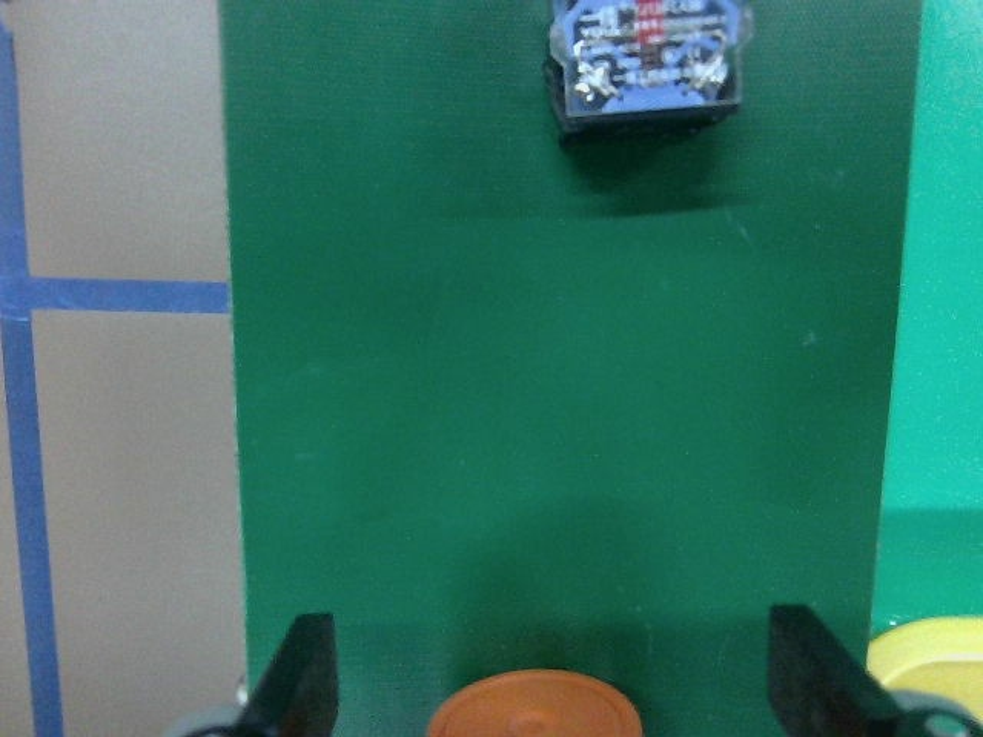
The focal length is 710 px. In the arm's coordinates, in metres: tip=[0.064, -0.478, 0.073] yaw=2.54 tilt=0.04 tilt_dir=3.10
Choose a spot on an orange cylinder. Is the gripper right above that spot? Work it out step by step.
Orange cylinder: at (529, 710)
Spot straight below the gripper: (543, 610)
Error right in the picture ≈ -0.004 m
Error up in the picture ≈ -0.022 m
Picture right, in the arm's axes = (cos(yaw), sin(yaw)) = (cos(2.54), sin(2.54)) = (-0.824, 0.566)
Picture up, in the arm's axes = (-sin(yaw), cos(yaw)) = (-0.566, -0.824)
Move = error right × picture right + error up × picture up = -0.004 × (-0.824, 0.566) + (-0.022) × (-0.566, -0.824) = (0.016, 0.016) m
New position = tip + move = (0.064, -0.478) + (0.016, 0.016) = (0.080, -0.462) m
Length of the move = √(0.016² + 0.016²) = 0.023 m
Lined up (within 0.02 m)? 0.023 ≥ 0.02, so no
